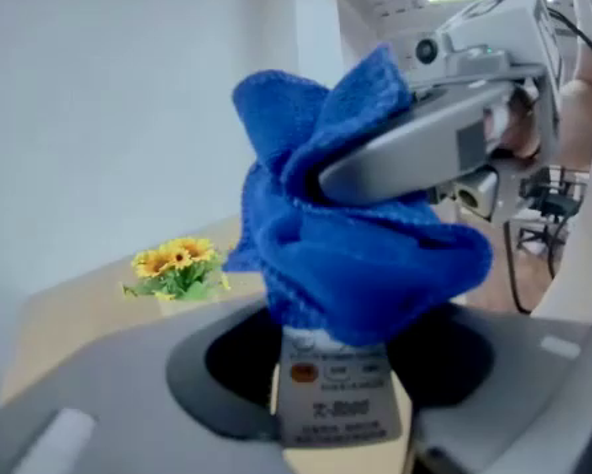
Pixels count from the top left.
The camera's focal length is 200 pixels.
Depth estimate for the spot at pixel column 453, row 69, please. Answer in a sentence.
The estimated depth of the spot at pixel column 453, row 69 from the camera is 8.5 cm.
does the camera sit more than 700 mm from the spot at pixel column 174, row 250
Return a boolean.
false
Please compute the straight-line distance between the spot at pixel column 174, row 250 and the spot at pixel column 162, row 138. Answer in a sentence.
From the spot at pixel column 174, row 250 to the spot at pixel column 162, row 138 it is 54.8 cm.
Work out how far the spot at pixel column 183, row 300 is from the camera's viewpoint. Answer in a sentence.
The spot at pixel column 183, row 300 has a depth from the camera of 34.6 cm.
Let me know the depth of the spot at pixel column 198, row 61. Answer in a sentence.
In camera coordinates, the spot at pixel column 198, row 61 has a depth of 59.1 cm.
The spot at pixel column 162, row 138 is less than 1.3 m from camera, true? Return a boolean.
true
